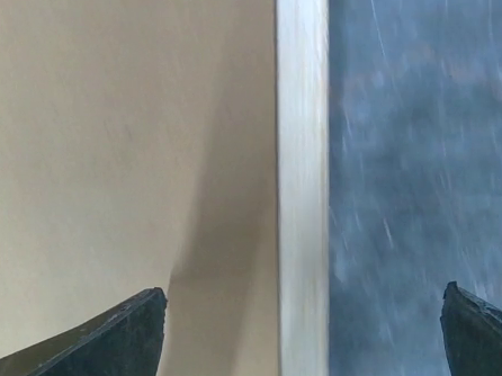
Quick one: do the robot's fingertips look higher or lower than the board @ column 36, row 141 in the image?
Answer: lower
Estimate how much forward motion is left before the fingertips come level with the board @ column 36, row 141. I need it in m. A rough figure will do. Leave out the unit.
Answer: 0.05
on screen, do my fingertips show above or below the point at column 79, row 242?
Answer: below
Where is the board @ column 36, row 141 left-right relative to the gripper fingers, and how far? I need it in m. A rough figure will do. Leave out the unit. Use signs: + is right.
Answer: -0.09
